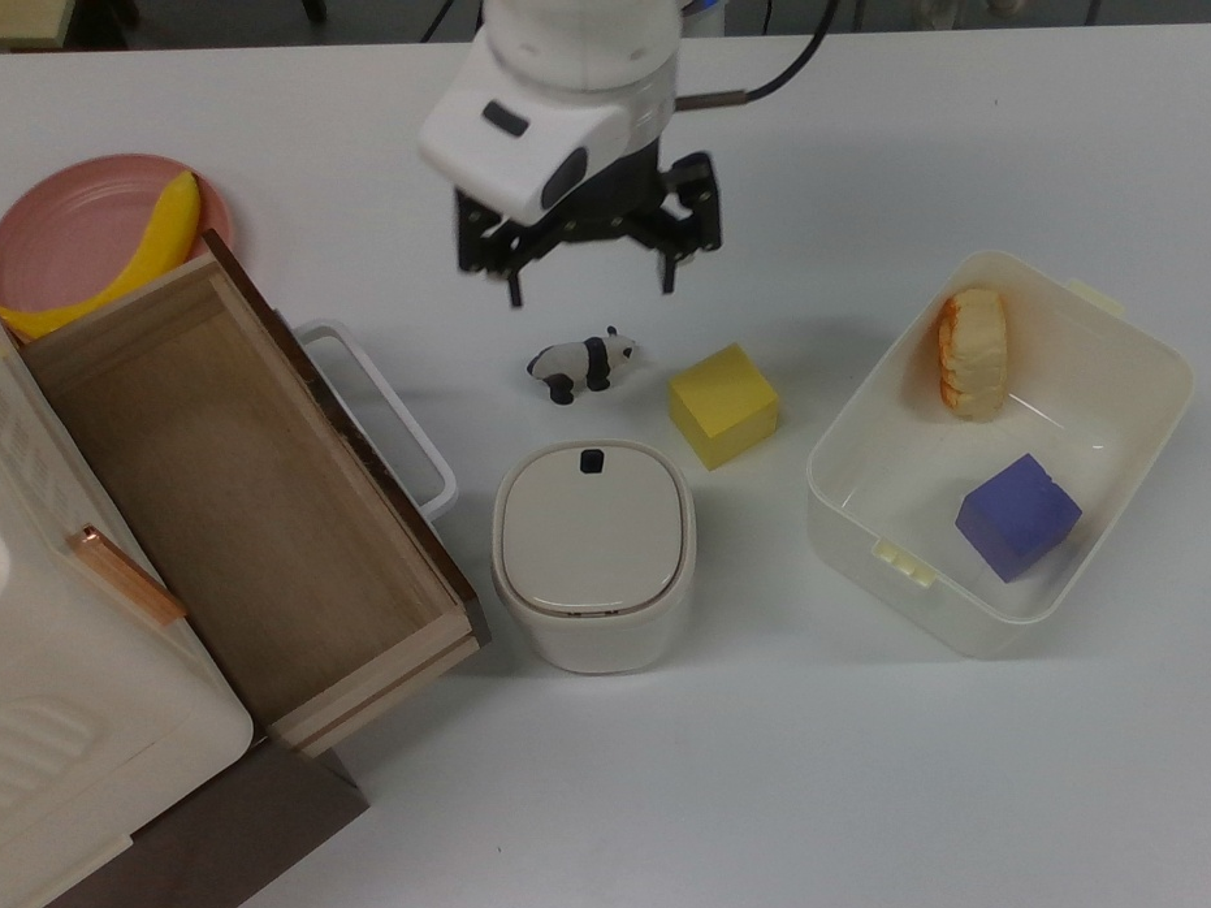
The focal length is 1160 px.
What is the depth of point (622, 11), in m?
0.463
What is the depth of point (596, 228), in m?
0.641
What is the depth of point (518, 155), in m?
0.503
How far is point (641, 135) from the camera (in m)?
0.539
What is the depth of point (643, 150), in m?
0.562
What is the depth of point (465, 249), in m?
0.634
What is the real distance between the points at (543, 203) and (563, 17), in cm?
8.3
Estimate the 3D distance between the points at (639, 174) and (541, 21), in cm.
11.5
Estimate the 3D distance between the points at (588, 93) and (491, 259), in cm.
18.1
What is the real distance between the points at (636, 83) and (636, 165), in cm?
6.8
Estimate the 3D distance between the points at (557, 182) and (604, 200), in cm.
6.8
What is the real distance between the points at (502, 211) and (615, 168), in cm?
7.3
